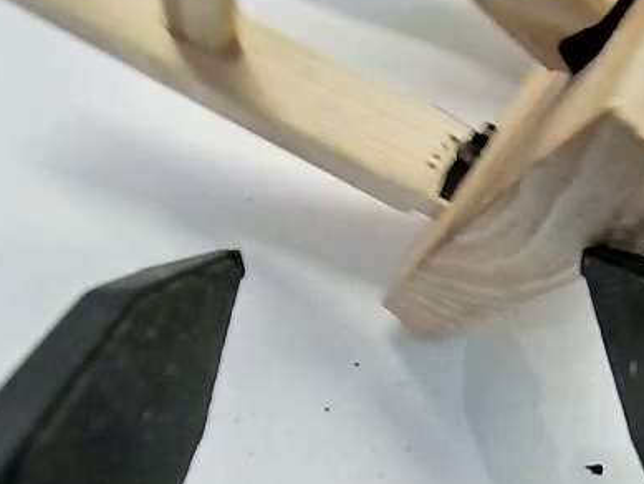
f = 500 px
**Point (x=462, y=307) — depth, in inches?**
Its depth is about 5.0 inches.

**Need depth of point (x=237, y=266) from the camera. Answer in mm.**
Somewhere near 102 millimeters.

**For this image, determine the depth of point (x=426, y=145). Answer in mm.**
It's 147 millimeters away.

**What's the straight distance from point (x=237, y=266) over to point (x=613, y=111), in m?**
About 0.071 meters, straight-line.

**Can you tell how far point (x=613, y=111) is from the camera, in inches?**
2.4 inches from the camera.

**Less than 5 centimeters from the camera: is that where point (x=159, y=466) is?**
nope

